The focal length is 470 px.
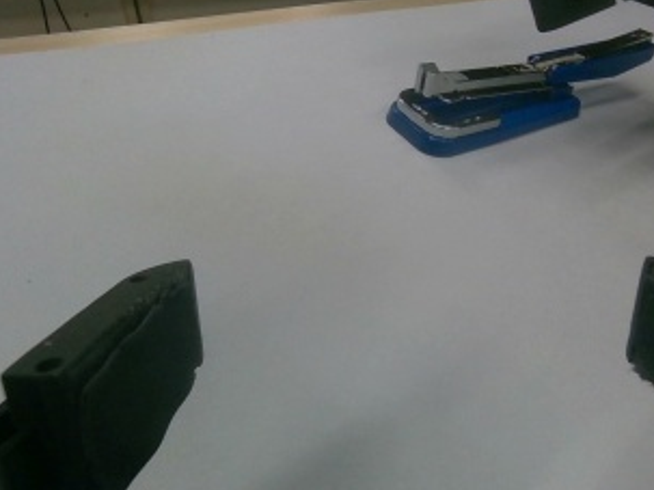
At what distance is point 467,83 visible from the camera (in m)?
0.269

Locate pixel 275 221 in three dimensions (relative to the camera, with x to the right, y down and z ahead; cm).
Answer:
(-2.3, -1.1, 22.1)

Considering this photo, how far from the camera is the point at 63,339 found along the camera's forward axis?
0.223 feet

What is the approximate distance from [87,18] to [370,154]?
52.22 inches

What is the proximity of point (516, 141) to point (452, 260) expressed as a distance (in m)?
0.122

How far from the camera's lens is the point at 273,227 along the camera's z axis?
21.8 cm

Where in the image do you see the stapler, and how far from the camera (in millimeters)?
[493,96], 276 millimeters

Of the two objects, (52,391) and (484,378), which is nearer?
(52,391)

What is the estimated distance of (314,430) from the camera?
149 millimetres

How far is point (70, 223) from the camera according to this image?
216 mm

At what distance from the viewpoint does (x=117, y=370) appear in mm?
68

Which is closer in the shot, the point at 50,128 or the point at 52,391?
the point at 52,391

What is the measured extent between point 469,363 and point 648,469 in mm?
64

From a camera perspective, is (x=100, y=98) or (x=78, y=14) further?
(x=78, y=14)

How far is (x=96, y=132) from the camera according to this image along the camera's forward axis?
27.1 cm

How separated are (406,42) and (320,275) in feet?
0.918

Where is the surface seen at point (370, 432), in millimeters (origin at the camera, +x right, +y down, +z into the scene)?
(14, 60, 148)

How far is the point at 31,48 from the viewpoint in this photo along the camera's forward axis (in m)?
0.394
